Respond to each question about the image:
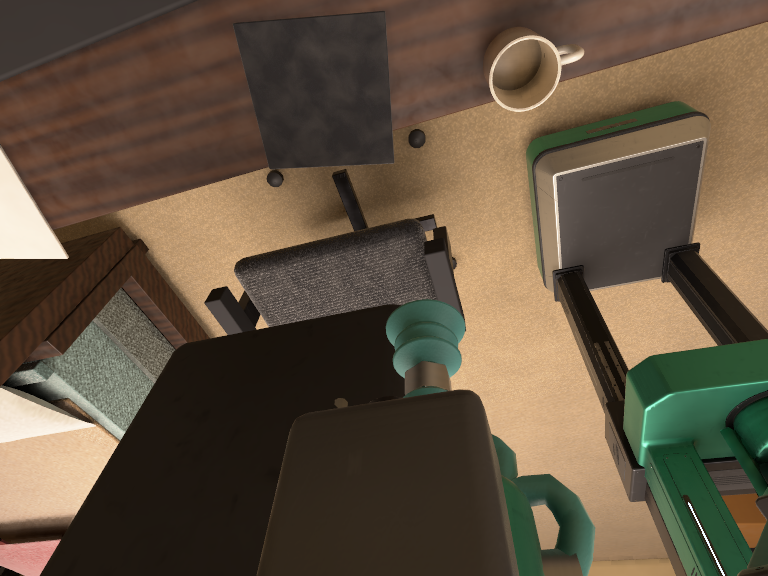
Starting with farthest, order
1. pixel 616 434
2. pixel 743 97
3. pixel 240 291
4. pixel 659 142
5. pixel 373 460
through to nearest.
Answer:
1. pixel 240 291
2. pixel 743 97
3. pixel 659 142
4. pixel 616 434
5. pixel 373 460

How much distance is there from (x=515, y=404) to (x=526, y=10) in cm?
210.4

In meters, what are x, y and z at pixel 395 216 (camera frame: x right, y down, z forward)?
(0.045, -0.278, 1.653)

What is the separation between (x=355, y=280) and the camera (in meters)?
1.162

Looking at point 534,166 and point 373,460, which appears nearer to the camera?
point 373,460

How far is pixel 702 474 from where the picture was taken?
772 mm

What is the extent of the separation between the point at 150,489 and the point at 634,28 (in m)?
0.940

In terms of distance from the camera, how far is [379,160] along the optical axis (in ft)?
2.368

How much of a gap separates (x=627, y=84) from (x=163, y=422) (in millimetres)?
1532

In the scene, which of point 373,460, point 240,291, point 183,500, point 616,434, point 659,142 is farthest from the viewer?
point 240,291

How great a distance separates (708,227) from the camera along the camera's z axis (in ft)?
5.247

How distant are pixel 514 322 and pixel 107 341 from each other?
1.702m

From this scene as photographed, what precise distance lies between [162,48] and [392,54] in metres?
0.345

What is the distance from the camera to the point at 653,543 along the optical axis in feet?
10.931

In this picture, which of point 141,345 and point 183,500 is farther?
point 141,345

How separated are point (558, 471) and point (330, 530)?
3.147 m

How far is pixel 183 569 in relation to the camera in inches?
19.93

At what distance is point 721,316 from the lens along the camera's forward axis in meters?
1.154

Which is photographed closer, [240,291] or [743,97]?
[743,97]

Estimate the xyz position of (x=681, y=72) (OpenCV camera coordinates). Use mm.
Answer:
(898, -650, 1283)

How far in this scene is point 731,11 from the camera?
0.566 m

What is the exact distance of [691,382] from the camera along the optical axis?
74.3 cm

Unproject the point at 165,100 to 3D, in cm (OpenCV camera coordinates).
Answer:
(-35.2, -30.2, 68.5)
